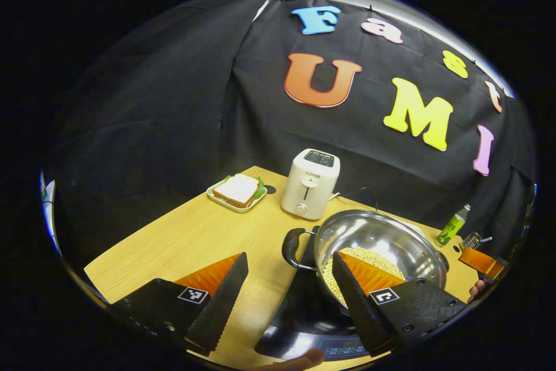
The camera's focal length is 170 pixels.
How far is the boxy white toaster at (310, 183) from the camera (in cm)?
41.0
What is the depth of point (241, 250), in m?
0.27
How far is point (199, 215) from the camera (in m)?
0.32
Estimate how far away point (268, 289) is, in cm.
21.2
